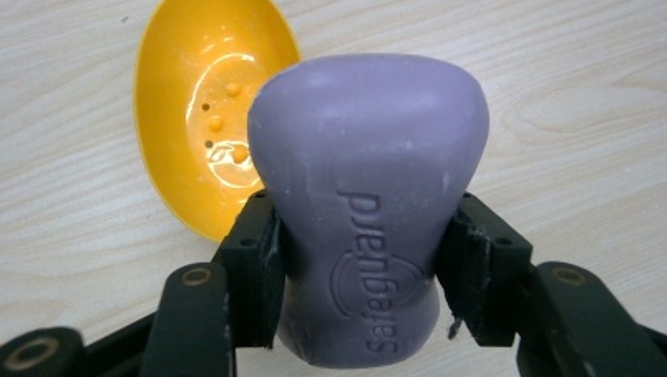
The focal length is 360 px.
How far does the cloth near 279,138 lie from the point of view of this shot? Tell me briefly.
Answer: I can't find the cloth in this picture.
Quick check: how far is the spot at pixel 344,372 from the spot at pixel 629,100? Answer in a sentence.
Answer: The actual distance between the spot at pixel 344,372 and the spot at pixel 629,100 is close to 0.252 m.
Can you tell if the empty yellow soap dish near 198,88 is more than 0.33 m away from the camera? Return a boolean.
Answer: False
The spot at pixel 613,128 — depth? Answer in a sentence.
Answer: The camera sees the spot at pixel 613,128 at a depth of 0.235 m.
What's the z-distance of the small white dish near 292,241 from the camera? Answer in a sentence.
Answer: I can't find the small white dish in this picture.
